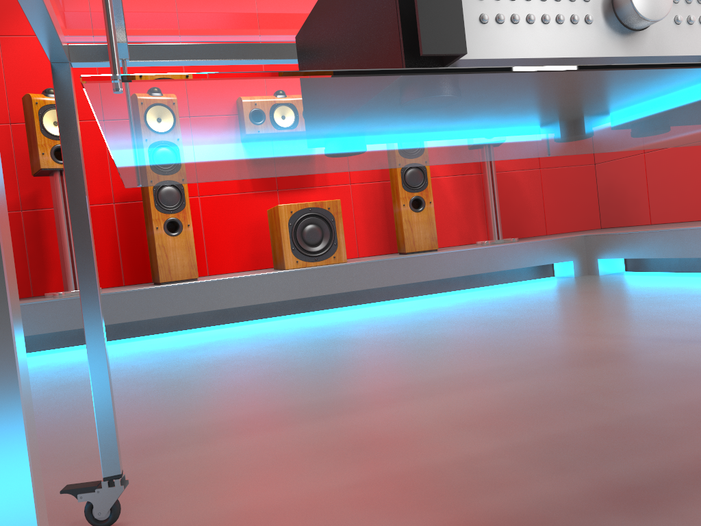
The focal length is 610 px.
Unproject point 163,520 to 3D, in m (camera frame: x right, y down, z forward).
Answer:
(-0.27, 0.37, 0.86)

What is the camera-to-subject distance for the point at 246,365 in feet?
6.52

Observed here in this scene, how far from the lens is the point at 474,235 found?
438 cm

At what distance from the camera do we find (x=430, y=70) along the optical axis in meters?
0.43

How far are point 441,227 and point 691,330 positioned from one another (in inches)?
102

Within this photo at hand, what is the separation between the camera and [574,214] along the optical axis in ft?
15.2

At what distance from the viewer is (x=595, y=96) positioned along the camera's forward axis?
1.90 ft

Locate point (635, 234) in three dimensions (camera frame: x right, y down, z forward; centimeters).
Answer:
(156, -16, 332)

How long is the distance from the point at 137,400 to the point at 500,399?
974 millimetres

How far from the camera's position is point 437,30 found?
0.46 metres

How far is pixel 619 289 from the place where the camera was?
2.88 metres

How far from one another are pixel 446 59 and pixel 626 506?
596 millimetres

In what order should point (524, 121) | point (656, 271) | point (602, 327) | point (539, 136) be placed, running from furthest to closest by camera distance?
point (656, 271) > point (602, 327) > point (539, 136) > point (524, 121)

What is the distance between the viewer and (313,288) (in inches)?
126

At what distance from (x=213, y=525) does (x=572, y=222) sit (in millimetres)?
4299

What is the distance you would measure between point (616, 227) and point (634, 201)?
27cm

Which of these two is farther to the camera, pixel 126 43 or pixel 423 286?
pixel 423 286

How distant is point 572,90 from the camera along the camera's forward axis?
21.3 inches

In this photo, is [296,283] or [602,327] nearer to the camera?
[602,327]

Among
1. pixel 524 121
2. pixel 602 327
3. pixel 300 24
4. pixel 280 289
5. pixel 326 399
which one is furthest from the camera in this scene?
pixel 280 289

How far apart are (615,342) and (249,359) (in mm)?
1163

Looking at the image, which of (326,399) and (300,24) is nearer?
(300,24)

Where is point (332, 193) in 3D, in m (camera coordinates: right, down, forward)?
(-0.12, -0.46, 4.05)
